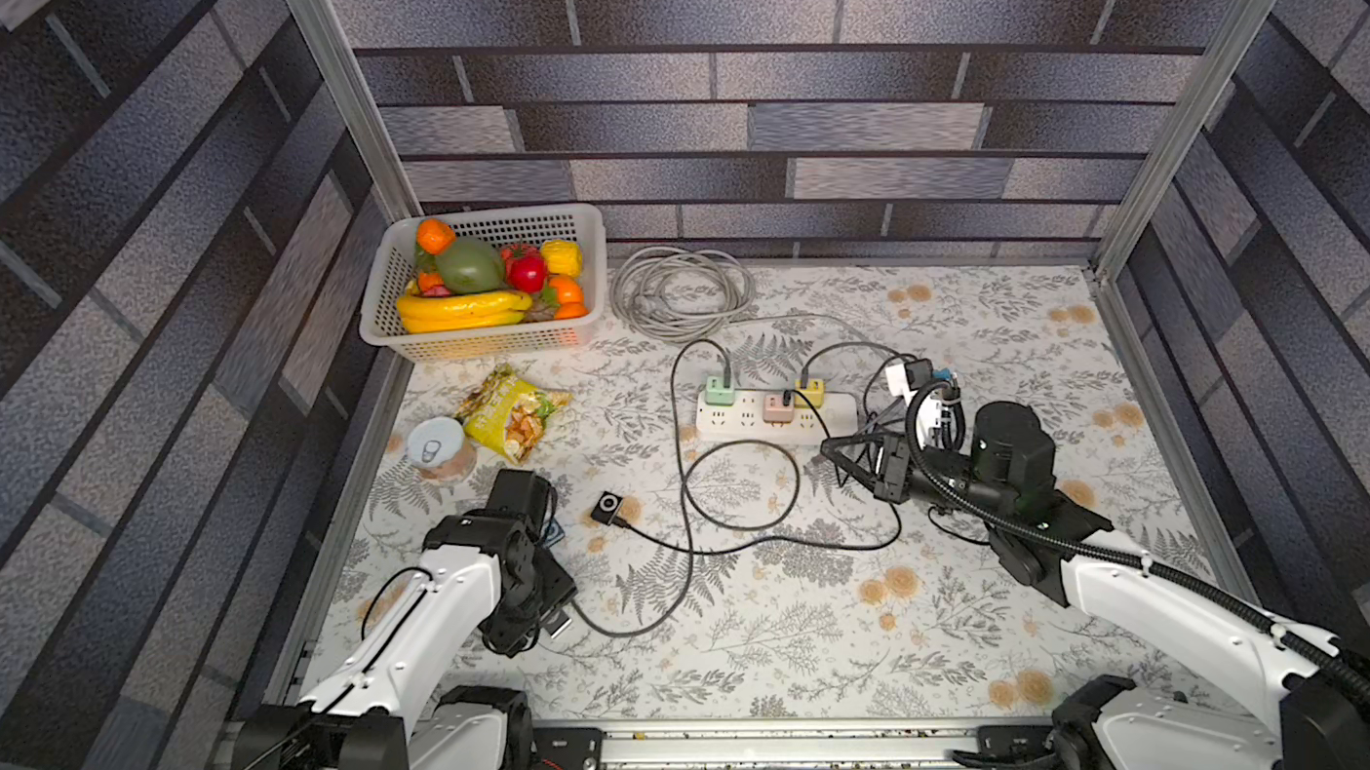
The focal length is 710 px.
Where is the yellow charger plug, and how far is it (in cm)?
(815, 390), 98.3 cm
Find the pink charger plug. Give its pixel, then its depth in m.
(777, 414), 0.987 m
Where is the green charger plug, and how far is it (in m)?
(717, 395), 0.989 m
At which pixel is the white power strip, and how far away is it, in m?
(744, 418), 1.002 m
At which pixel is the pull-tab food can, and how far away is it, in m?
(439, 449), 0.939 m
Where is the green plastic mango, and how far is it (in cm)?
(471, 265), 109.2 cm
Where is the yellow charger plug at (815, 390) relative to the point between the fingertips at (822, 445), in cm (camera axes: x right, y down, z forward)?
1.7, -4.2, 21.2
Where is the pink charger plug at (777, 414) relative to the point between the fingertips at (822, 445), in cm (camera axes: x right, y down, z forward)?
-3.6, -0.8, 21.5
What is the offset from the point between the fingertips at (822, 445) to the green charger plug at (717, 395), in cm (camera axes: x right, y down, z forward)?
-12.0, -3.5, 21.8
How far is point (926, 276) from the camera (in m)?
1.225
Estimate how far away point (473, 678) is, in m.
0.816
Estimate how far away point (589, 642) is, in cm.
84.0
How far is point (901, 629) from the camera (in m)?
0.848
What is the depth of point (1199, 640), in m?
0.497
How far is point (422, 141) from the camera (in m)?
1.083
